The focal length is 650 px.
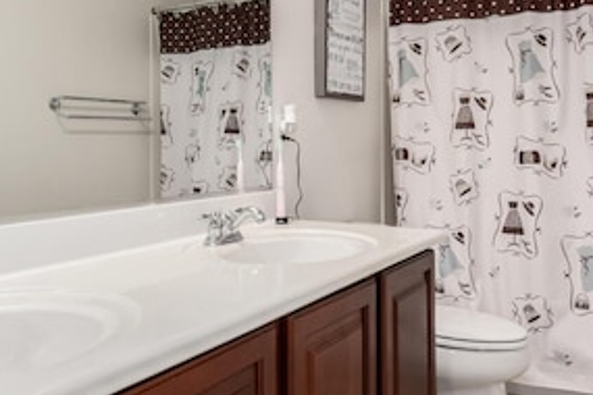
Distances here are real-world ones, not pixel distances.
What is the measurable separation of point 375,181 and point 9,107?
6.29ft

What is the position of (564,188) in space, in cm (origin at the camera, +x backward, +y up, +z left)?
(-269, 5, -104)

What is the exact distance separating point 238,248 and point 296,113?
671mm

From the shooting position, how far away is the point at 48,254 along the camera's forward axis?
4.33 feet

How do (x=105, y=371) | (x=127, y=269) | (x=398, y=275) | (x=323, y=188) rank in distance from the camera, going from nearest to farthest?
(x=105, y=371) < (x=127, y=269) < (x=398, y=275) < (x=323, y=188)

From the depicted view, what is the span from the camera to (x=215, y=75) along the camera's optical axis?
6.04 ft

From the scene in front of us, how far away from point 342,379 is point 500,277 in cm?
159

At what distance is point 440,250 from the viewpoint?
2.91 meters

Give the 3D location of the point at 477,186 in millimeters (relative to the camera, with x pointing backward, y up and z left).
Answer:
(-2824, 59, -744)

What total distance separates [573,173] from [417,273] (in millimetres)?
1181

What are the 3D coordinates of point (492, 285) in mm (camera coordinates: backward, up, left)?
(-2839, -353, -794)

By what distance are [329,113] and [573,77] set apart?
982 mm

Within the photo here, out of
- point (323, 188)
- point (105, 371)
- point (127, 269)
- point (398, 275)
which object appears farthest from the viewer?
point (323, 188)

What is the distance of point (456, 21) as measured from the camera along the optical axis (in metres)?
2.79

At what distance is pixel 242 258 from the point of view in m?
1.71

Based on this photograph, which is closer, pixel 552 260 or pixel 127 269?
pixel 127 269

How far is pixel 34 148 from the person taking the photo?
131 cm

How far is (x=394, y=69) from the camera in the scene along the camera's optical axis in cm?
291

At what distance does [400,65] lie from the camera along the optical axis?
290cm

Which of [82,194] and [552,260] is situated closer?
[82,194]

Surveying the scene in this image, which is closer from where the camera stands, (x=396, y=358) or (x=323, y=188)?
(x=396, y=358)

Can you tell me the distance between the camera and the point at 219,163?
1901mm

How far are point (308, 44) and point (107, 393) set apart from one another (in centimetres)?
173
